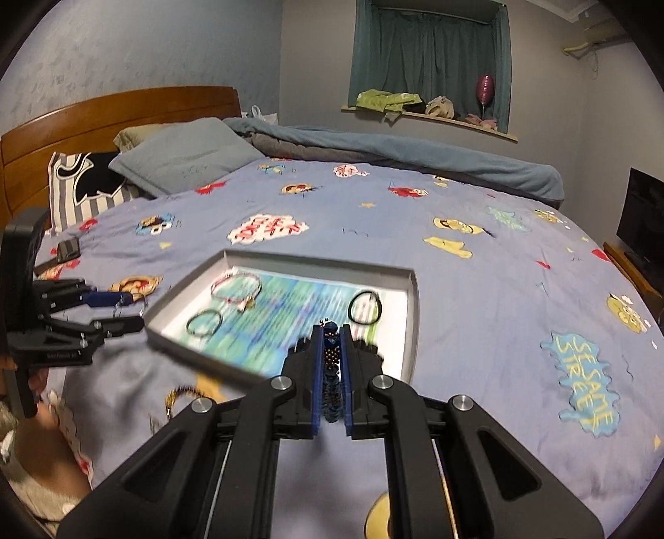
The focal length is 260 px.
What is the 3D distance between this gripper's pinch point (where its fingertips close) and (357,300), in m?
0.194

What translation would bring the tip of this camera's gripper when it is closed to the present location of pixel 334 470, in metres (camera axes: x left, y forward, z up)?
(-0.003, 0.022, -0.114)

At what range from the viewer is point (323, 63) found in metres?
1.788

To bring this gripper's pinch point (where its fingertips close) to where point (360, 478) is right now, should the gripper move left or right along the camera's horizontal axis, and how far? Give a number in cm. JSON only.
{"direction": "right", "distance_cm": 2.2}

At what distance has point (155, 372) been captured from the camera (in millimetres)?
218

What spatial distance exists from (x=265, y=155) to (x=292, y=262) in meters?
1.111

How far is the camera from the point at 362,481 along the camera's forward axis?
14.2 centimetres

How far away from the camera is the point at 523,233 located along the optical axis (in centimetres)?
52.0

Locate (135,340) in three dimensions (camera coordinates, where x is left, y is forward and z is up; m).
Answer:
(0.246, 0.248, -0.086)

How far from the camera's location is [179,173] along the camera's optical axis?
0.758 m

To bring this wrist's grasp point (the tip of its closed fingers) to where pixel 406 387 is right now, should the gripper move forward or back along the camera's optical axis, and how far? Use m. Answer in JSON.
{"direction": "back", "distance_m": 0.053}

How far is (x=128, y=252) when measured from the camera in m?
0.434

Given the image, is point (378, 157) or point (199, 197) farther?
point (378, 157)

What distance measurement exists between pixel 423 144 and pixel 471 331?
107.2cm

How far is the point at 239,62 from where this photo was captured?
1.429m

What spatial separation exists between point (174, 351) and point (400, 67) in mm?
3056

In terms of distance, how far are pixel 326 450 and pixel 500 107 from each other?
2541 mm

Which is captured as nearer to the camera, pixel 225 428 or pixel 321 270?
pixel 225 428

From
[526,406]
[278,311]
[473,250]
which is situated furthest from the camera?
[473,250]

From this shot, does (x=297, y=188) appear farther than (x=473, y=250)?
Yes

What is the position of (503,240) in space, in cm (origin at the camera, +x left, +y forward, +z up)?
(-39.9, 48.2, 7.2)

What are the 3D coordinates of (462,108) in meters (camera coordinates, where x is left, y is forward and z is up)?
(-1.425, 2.016, 1.738)

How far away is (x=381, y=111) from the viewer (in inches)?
72.54

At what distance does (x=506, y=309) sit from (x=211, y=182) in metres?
0.958

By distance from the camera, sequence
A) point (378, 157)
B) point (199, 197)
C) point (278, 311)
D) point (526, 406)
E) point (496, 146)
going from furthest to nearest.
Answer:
1. point (496, 146)
2. point (378, 157)
3. point (199, 197)
4. point (278, 311)
5. point (526, 406)

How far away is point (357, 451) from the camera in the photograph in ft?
0.528

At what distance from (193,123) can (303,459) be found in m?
1.389
